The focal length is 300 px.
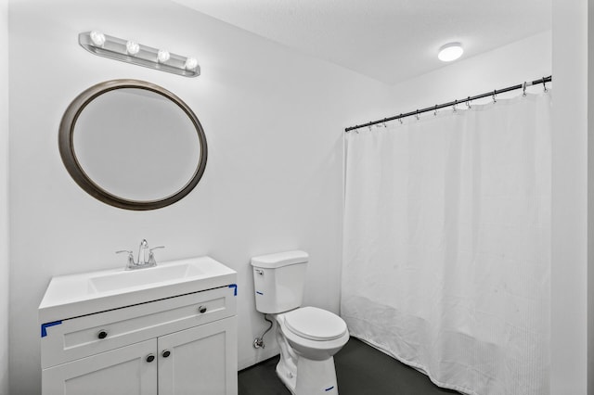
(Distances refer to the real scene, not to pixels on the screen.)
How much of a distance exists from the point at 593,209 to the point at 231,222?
185 centimetres

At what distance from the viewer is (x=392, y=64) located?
2688 mm

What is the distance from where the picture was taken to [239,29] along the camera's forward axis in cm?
214

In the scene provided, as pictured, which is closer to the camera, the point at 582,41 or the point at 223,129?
the point at 582,41

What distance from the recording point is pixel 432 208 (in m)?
2.13

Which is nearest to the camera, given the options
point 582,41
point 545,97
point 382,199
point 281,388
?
point 582,41

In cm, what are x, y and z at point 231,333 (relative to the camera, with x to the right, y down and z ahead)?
(-35, 74, 162)

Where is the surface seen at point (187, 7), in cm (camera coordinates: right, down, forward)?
(-70, -122, 191)

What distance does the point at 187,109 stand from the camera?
74.8 inches

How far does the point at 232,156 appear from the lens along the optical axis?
212cm

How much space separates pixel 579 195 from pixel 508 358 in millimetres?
1169

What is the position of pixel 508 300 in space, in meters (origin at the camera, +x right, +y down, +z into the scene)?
(1.23, 0.60, 1.74)

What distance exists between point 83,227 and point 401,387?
219cm

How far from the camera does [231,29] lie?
2098 mm

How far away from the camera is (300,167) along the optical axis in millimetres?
2490

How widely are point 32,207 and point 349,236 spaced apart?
2.20m

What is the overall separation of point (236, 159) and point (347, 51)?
1.30 m

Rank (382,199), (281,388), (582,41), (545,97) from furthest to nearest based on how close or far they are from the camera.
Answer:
1. (382,199)
2. (281,388)
3. (545,97)
4. (582,41)

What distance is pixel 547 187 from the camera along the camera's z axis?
5.25 feet

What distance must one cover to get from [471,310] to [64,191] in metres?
2.48

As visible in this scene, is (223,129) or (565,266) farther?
(223,129)

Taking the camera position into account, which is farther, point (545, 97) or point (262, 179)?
point (262, 179)

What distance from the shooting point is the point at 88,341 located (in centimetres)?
125
